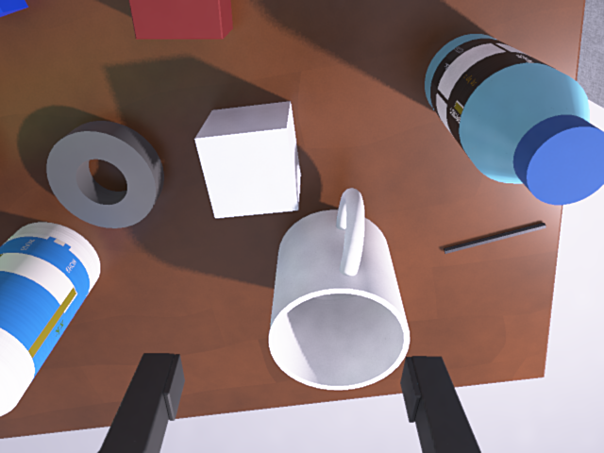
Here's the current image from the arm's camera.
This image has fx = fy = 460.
- forward fingertip travel left to the mug at (337, 323) (cm): 14.6
- nearest fingertip candidate the block at (250, 159) vs the roll of tape at (92, 194): block
- TCP approach offset of the bottle at (517, 118) (cm): 7.4
- the bottle at (517, 118) horizontal offset from tool tip (cm; use signs: + is right): +8.5
- the mug at (337, 323) horizontal side vs hand: right
- the surface at (125, 259) lateral displacement from the jaws (cm; use signs: + is right): -12.9
